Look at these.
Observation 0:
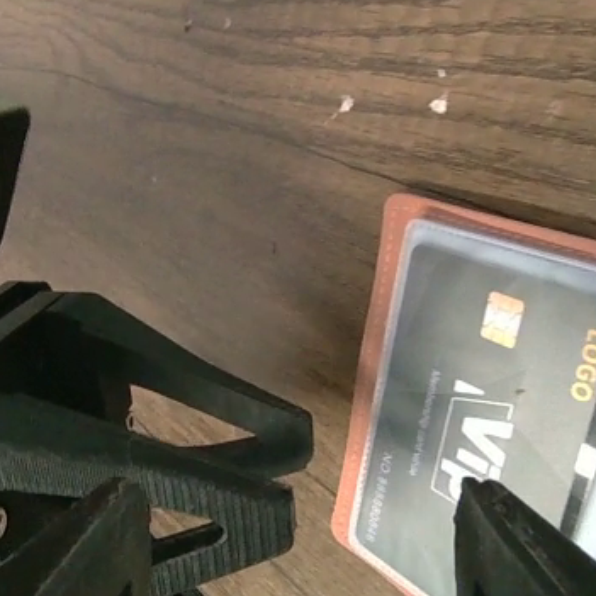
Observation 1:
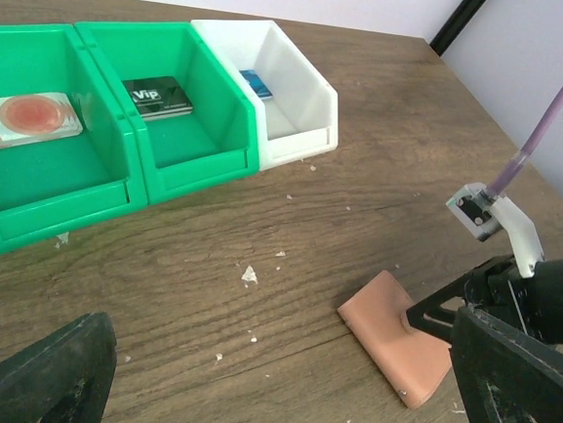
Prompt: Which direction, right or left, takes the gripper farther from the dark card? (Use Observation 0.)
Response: left

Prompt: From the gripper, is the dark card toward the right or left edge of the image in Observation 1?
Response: left

